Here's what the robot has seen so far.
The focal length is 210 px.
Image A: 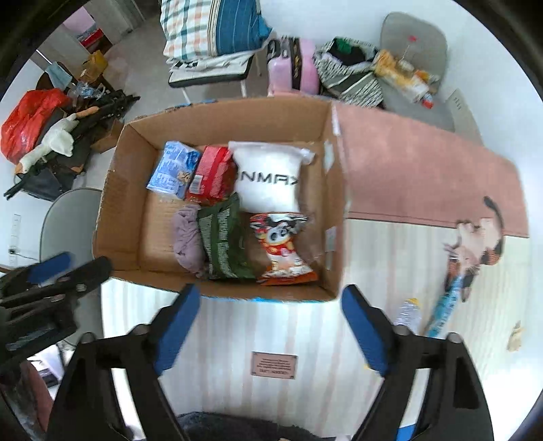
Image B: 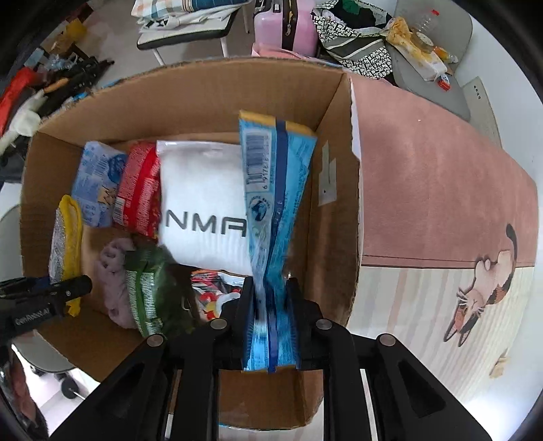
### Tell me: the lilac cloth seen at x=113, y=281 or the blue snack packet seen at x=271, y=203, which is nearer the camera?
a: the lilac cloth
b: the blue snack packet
b: the blue snack packet

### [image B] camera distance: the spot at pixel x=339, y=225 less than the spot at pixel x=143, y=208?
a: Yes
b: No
a: Yes

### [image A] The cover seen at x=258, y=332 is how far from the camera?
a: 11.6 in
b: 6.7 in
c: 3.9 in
a: 11.6 in

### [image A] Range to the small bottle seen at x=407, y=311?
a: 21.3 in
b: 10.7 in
b: 10.7 in

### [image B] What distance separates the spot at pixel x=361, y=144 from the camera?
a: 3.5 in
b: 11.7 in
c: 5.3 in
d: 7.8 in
d: 7.8 in

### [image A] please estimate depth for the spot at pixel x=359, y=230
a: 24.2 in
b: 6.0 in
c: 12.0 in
c: 12.0 in

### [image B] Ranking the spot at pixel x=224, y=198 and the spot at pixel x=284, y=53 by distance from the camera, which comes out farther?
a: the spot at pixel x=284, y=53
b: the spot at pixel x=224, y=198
a: the spot at pixel x=284, y=53

